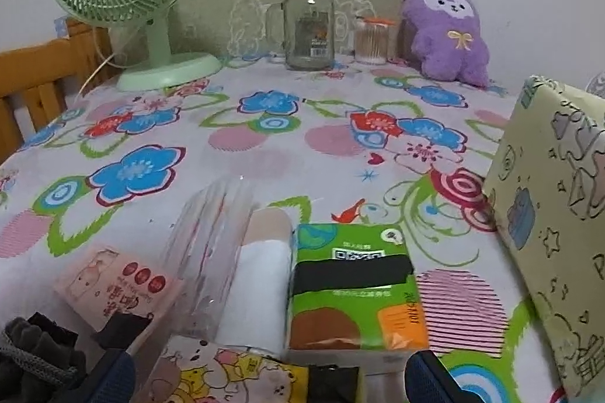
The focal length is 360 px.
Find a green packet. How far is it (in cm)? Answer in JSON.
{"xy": [341, 322], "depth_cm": 12.7}
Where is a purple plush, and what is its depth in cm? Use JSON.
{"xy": [448, 46], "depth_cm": 42.4}
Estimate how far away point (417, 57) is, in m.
0.478
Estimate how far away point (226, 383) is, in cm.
11.2
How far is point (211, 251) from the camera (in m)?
0.161
